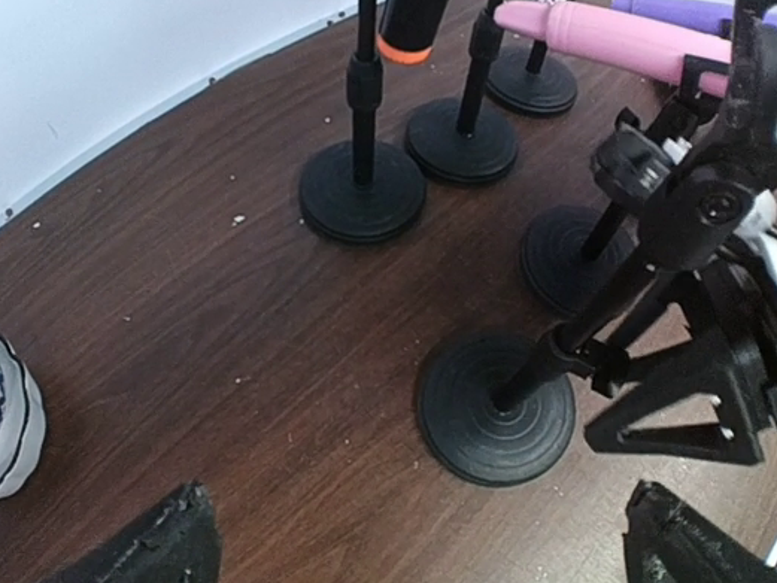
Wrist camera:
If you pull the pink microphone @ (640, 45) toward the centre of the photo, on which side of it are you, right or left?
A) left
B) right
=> A
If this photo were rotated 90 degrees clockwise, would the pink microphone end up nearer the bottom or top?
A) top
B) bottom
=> B
